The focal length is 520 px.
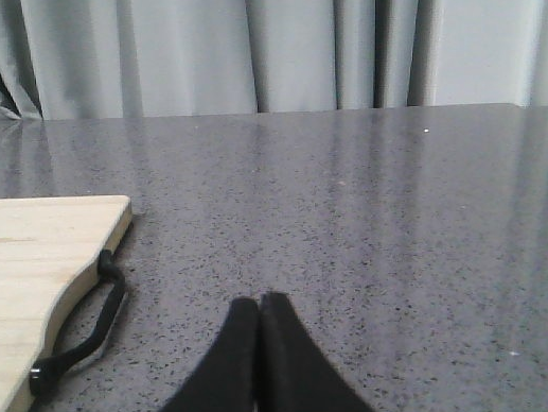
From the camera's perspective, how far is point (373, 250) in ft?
1.147

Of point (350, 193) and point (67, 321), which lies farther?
point (350, 193)

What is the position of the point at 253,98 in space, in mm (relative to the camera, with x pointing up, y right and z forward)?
(149, -28, 713)

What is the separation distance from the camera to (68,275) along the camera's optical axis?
292 mm

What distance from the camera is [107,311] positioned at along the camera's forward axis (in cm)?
27.0

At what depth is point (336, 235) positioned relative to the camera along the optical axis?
0.370m

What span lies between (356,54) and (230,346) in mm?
652

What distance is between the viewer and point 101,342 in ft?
0.840

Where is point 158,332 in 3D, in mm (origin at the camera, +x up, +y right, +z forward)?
(-66, -60, 273)

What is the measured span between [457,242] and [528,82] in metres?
0.447

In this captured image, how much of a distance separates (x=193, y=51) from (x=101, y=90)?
0.144 metres

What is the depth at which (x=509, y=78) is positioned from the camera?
0.708 metres

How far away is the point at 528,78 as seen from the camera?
69.7cm

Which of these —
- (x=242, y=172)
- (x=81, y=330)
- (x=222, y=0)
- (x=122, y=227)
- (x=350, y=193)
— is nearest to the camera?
(x=81, y=330)

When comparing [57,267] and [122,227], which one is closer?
[57,267]

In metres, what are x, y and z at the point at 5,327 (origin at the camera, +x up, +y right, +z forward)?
(-0.058, -0.128, 0.249)

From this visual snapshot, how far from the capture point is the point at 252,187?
0.459m

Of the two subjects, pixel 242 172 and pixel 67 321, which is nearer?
pixel 67 321

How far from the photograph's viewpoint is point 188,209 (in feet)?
1.367

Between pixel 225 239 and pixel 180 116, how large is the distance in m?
0.375

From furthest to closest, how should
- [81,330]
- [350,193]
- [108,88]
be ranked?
1. [108,88]
2. [350,193]
3. [81,330]

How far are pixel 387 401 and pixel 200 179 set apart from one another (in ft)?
0.975

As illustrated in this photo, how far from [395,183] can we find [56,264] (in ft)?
0.940
